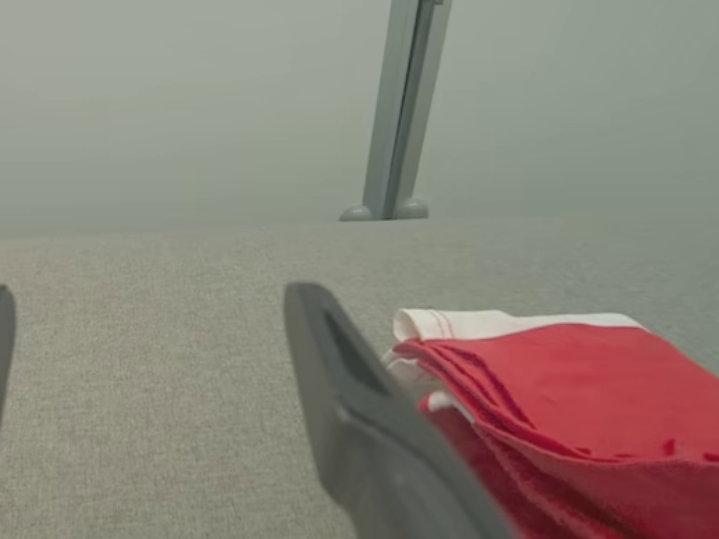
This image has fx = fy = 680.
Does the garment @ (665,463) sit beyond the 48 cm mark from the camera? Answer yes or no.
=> no
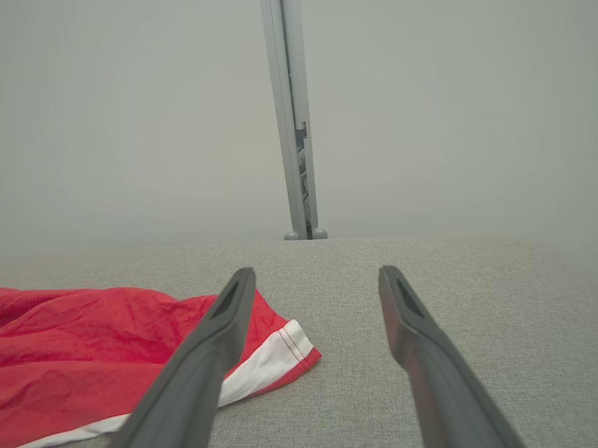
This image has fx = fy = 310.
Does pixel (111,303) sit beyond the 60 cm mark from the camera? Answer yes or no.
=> no
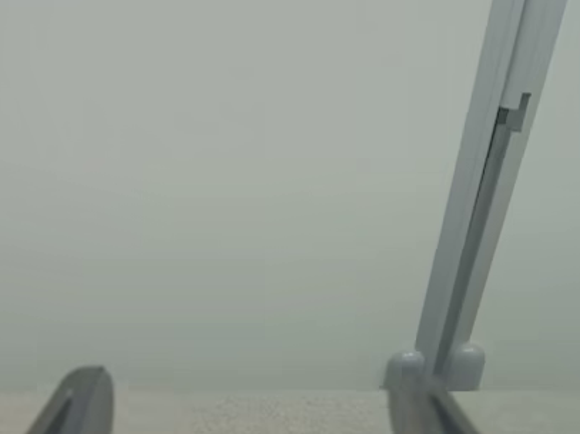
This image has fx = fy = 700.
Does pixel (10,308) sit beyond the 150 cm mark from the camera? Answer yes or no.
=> no
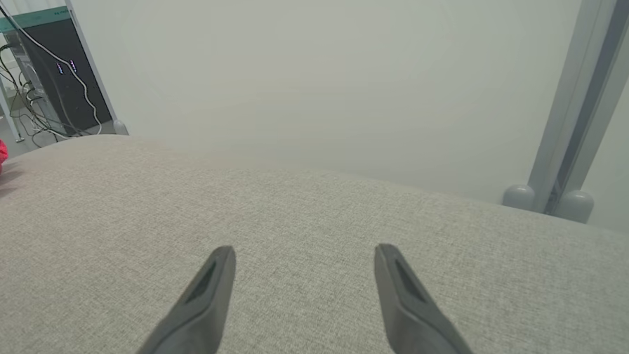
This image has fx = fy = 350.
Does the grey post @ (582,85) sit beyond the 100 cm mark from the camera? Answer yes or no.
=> no
